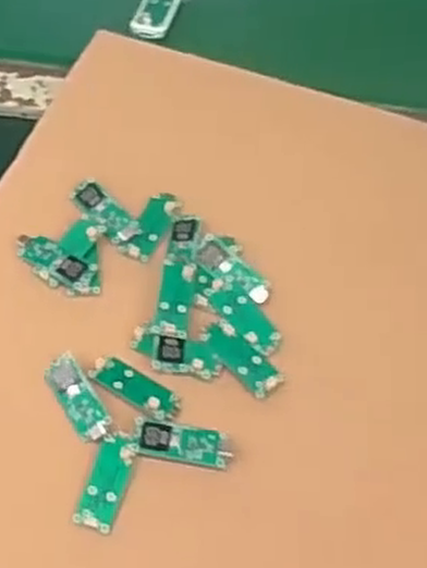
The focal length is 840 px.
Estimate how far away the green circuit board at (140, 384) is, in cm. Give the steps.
Edge pixels: (95, 364), (177, 414)
Physical size ≈ 5.1 cm
Apparent size = √((177 - 95)² + (414 - 364)²) = 96 px
Depth = focal length · physical size / apparent size = 840 · 5.1 / 96 = 44.6 cm
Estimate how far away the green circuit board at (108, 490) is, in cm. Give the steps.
Edge pixels: (123, 435), (90, 530)
Physical size ≈ 5.0 cm
Apparent size = √((123 - 90)² + (530 - 435)²) = 101 px
Depth = focal length · physical size / apparent size = 840 · 5.0 / 101 = 41.6 cm
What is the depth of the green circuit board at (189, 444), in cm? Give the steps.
Edge pixels: (133, 434), (233, 454)
Physical size ≈ 5.2 cm
Apparent size = √((233 - 133)² + (454 - 434)²) = 102 px
Depth = focal length · physical size / apparent size = 840 · 5.2 / 102 = 42.8 cm
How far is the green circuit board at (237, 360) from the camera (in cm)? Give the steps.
Edge pixels: (205, 327), (276, 389)
Physical size ≈ 5.1 cm
Apparent size = √((276 - 205)² + (389 - 327)²) = 94 px
Depth = focal length · physical size / apparent size = 840 · 5.1 / 94 = 45.6 cm
